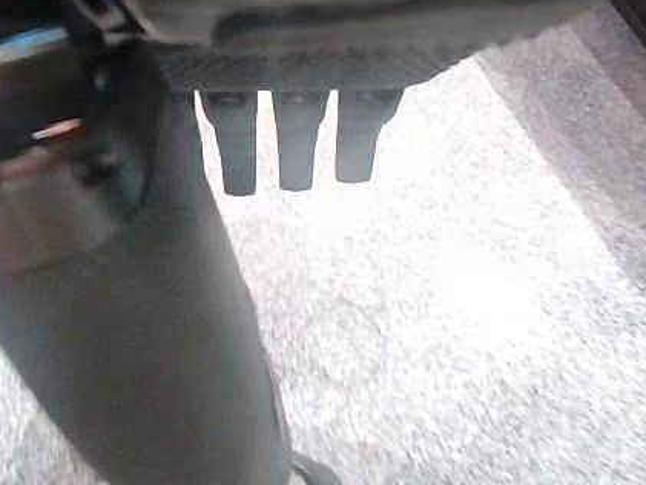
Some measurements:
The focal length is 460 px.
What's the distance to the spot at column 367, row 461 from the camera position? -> 431 mm
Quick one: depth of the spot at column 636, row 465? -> 458 mm
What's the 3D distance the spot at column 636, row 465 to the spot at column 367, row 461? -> 237 mm
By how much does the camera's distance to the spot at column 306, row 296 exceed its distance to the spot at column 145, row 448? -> 386 mm
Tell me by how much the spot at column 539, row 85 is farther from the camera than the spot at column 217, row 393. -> 479 mm
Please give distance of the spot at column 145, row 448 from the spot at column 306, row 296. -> 387 mm
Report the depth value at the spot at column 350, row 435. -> 435 mm
